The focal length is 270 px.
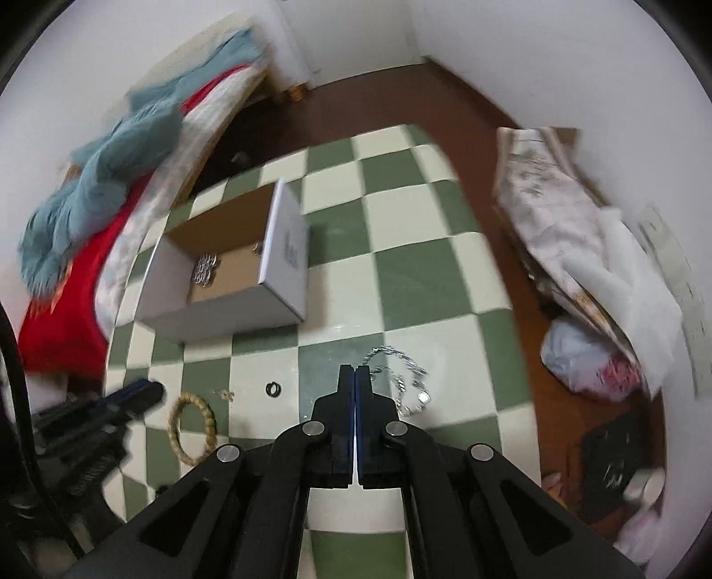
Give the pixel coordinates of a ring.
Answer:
(273,389)

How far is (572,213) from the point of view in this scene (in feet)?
1.471

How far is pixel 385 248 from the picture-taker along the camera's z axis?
0.255 meters

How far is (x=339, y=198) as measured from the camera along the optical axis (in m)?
0.304

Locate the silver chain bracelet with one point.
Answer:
(405,379)

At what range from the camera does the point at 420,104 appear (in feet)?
3.870

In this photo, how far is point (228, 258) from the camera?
31.1 centimetres

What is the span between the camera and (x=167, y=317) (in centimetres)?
21.5

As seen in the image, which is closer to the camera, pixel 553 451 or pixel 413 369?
pixel 413 369

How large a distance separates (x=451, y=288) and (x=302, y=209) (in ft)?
0.654

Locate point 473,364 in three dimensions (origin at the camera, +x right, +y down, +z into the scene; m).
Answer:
(0.089, 0.046, 0.189)

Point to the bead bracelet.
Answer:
(191, 428)

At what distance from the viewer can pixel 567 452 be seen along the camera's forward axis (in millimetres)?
424

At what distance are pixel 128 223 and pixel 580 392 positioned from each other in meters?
1.168

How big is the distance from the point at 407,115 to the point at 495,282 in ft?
4.370

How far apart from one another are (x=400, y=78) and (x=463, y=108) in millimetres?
698

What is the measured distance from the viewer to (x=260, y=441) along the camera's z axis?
0.670 feet

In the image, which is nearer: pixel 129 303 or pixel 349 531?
pixel 349 531

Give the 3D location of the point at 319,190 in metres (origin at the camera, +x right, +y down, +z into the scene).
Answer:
(-0.044, -0.140, 0.321)

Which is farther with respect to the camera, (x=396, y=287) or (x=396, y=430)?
(x=396, y=287)
